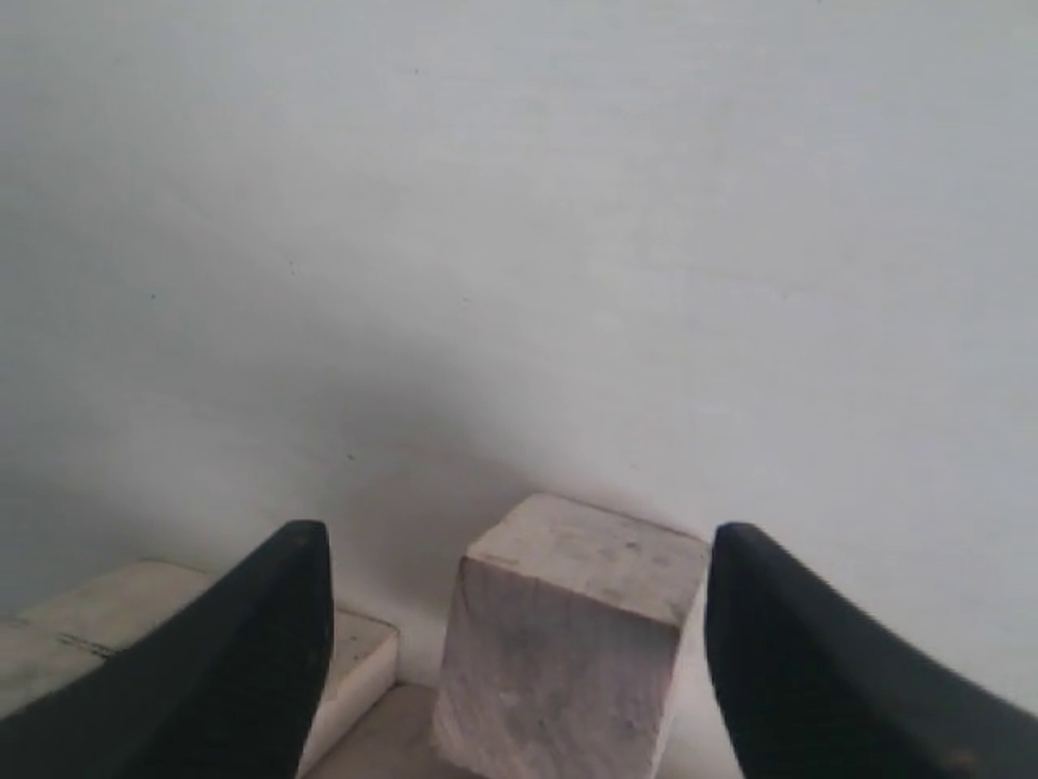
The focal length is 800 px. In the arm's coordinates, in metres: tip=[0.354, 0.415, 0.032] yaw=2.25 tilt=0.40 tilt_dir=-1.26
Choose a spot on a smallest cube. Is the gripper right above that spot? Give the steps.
Smallest cube: pixel (568, 648)
Where the gripper would land: (595, 468)
Offset right in the image ~ 0.007 m, ignoring height (the point only appears left of the landing spot because of the viewpoint)
Offset up in the image ~ -0.016 m
Image right, in the arm's axes = (cos(yaw), sin(yaw)) = (cos(2.25), sin(2.25)) = (-0.628, 0.778)
Image up, in the arm's axes = (-sin(yaw), cos(yaw)) = (-0.778, -0.628)
Move = offset right * image right + offset up * image up = 0.007 * (-0.628, 0.778) + (-0.016) * (-0.778, -0.628) = (0.008, 0.015) m
New position = tip + move = (0.354, 0.415) + (0.008, 0.015) = (0.362, 0.430) m
Length of the move = sqrt(0.008**2 + 0.015**2) = 0.017 m
Lined up (within 0.02 m)? 0.017 < 0.02, so yes
